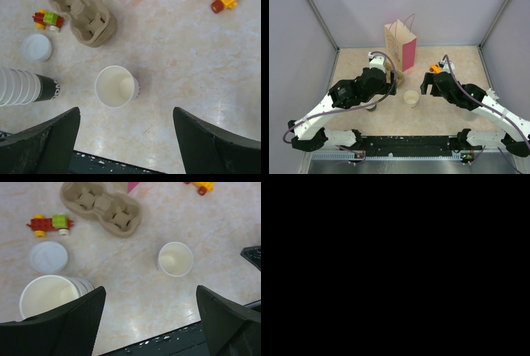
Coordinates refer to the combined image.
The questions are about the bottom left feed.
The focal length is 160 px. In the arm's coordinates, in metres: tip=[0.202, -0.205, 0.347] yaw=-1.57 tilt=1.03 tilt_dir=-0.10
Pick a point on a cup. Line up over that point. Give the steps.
Cup: pixel (175, 259)
Going straight down, the gripper lands at: (132, 292)
Error right in the picture ≈ 0.132 m
Error up in the picture ≈ 0.105 m
Picture right, in the arm's axes = (cos(yaw), sin(yaw)) = (cos(-1.57), sin(-1.57)) = (0.001, -1.000)
Picture up, in the arm's axes = (-sin(yaw), cos(yaw)) = (1.000, 0.001)
Move = error right × picture right + error up × picture up = 0.132 × (0.001, -1.000) + 0.105 × (1.000, 0.001) = (0.105, -0.132) m
Target = tip + move = (0.202, -0.205) + (0.105, -0.132) = (0.307, -0.337) m
Distance to move = √(0.105² + (-0.132)²) = 0.169 m
Lined up to begin with (within 0.02 m)? 0.169 ≥ 0.02, so no
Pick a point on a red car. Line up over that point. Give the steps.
Red car: pixel (50, 222)
Going straight down, the gripper lands at: (132, 292)
Error right in the picture ≈ -0.235 m
Error up in the picture ≈ 0.190 m
Picture right, in the arm's axes = (cos(yaw), sin(yaw)) = (cos(-1.57), sin(-1.57)) = (0.001, -1.000)
Picture up, in the arm's axes = (-sin(yaw), cos(yaw)) = (1.000, 0.001)
Move = error right × picture right + error up × picture up = -0.235 × (0.001, -1.000) + 0.190 × (1.000, 0.001) = (0.190, 0.235) m
Target = tip + move = (0.202, -0.205) + (0.190, 0.235) = (0.392, 0.030) m
Distance to move = √(0.190² + 0.235²) = 0.302 m
Lined up to begin with (within 0.02 m)? 0.302 ≥ 0.02, so no
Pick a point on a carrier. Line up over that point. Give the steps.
Carrier: pixel (101, 207)
Going straight down, the gripper lands at: (132, 292)
Error right in the picture ≈ -0.090 m
Error up in the picture ≈ 0.217 m
Picture right, in the arm's axes = (cos(yaw), sin(yaw)) = (cos(-1.57), sin(-1.57)) = (0.001, -1.000)
Picture up, in the arm's axes = (-sin(yaw), cos(yaw)) = (1.000, 0.001)
Move = error right × picture right + error up × picture up = -0.090 × (0.001, -1.000) + 0.217 × (1.000, 0.001) = (0.217, 0.090) m
Target = tip + move = (0.202, -0.205) + (0.217, 0.090) = (0.419, -0.115) m
Distance to move = √(0.217² + 0.090²) = 0.235 m
Lined up to begin with (within 0.02 m)? 0.235 ≥ 0.02, so no
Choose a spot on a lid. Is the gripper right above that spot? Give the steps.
Lid: pixel (48, 257)
Going straight down, the gripper lands at: (132, 292)
Error right in the picture ≈ -0.233 m
Error up in the picture ≈ 0.093 m
Picture right, in the arm's axes = (cos(yaw), sin(yaw)) = (cos(-1.57), sin(-1.57)) = (0.001, -1.000)
Picture up, in the arm's axes = (-sin(yaw), cos(yaw)) = (1.000, 0.001)
Move = error right × picture right + error up × picture up = -0.233 × (0.001, -1.000) + 0.093 × (1.000, 0.001) = (0.093, 0.233) m
Target = tip + move = (0.202, -0.205) + (0.093, 0.233) = (0.295, 0.028) m
Distance to move = √(0.093² + 0.233²) = 0.251 m
Lined up (within 0.02 m)? 0.251 ≥ 0.02, so no
